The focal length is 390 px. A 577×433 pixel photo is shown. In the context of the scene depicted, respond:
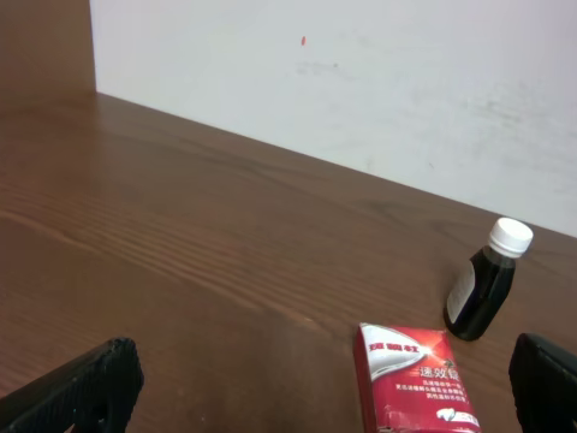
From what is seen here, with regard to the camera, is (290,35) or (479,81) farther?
(290,35)

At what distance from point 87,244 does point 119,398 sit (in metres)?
0.310

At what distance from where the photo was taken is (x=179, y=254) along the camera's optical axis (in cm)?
38.1

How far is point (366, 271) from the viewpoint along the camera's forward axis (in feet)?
1.332

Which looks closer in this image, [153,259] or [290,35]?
[153,259]

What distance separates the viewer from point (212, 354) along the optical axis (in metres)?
0.292

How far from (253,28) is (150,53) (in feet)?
0.607

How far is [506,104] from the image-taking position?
50.6cm

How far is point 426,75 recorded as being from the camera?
52.3 cm

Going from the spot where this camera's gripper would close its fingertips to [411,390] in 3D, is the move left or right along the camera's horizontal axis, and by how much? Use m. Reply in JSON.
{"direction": "right", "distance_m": 0.074}

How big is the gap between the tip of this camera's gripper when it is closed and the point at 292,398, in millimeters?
199

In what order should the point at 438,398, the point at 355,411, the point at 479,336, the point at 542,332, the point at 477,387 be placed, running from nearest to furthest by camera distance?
the point at 438,398 < the point at 355,411 < the point at 477,387 < the point at 479,336 < the point at 542,332

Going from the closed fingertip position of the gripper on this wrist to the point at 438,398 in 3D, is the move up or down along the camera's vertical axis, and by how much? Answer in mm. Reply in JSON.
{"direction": "down", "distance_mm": 83}

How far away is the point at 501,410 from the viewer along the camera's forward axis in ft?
0.937

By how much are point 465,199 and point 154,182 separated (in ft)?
1.466

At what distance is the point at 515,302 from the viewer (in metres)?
0.402

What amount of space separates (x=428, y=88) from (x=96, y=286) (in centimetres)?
46.8

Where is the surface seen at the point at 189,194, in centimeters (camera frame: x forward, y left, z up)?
(47.6, 11.7, 2.6)

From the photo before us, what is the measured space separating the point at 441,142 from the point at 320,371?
0.401 meters

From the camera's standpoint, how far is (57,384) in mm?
76

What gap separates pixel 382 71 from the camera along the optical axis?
54.0 cm

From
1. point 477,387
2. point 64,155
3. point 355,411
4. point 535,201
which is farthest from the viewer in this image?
point 535,201

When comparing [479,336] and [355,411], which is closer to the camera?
[355,411]

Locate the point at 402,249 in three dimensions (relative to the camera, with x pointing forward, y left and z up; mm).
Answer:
(451, -134, -39)

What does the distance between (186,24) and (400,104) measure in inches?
13.57

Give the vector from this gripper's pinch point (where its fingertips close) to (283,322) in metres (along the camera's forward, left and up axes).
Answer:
(0.233, 0.010, -0.055)

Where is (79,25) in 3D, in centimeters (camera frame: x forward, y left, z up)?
(64.1, 33.0, 30.3)
